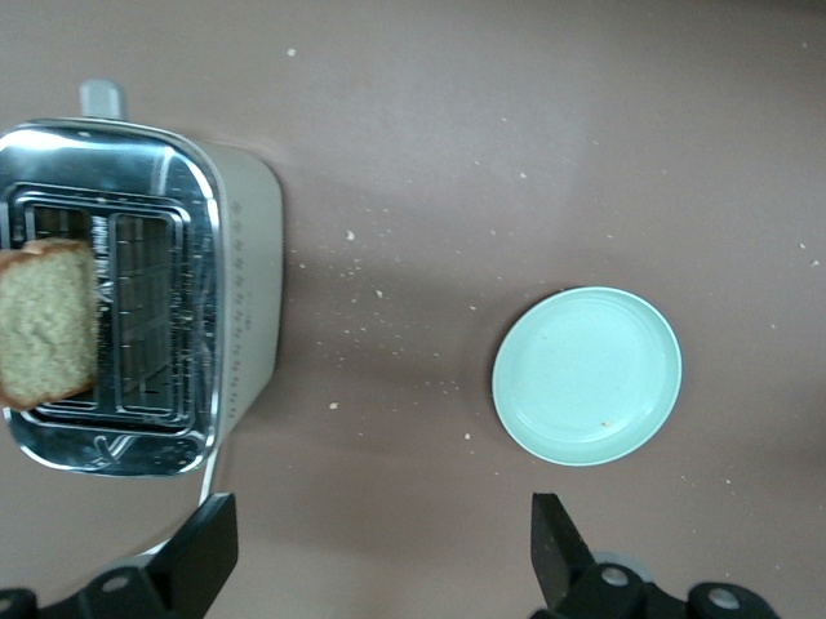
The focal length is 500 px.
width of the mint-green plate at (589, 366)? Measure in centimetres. 19.7 cm.
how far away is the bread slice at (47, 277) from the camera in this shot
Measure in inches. 12.3 in.
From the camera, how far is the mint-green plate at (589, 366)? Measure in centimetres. 53.4 cm.
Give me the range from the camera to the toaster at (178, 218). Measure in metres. 0.318 m.
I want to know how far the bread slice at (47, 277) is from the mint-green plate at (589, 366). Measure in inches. 18.9 in.
